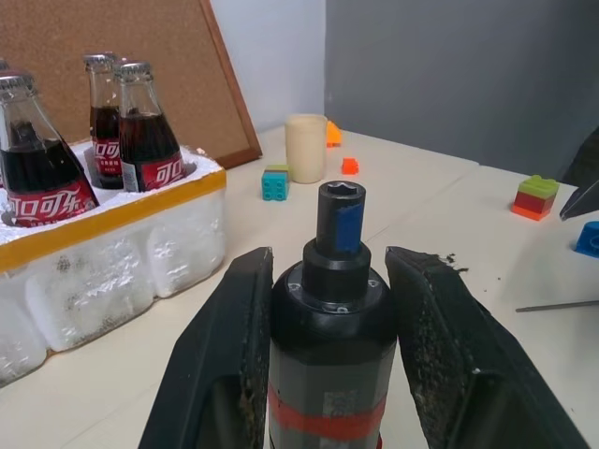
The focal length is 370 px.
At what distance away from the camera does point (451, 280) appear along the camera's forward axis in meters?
0.07

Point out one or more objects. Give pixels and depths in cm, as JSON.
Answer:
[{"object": "screwdriver", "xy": [331, 309], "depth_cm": 8.5}]

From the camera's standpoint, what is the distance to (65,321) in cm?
26.0

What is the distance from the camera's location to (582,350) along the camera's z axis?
0.859 feet

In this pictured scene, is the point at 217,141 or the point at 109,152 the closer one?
the point at 109,152

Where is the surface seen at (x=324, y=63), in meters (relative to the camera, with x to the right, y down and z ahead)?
(0.057, -0.380, 0.852)

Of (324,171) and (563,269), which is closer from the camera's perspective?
(563,269)

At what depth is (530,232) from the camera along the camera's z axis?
40.5 cm

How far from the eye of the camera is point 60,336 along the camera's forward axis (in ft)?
0.86

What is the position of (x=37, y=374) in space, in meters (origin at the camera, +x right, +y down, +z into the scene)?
(-0.187, 0.106, 0.262)

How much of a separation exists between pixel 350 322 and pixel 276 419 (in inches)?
1.57

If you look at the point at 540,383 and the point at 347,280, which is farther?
the point at 347,280

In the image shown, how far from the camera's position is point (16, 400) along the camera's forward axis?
24.4 centimetres

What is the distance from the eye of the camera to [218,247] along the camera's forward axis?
1.102ft

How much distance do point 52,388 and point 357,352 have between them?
261 mm

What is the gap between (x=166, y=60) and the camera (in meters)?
0.50

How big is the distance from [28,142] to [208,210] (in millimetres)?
130
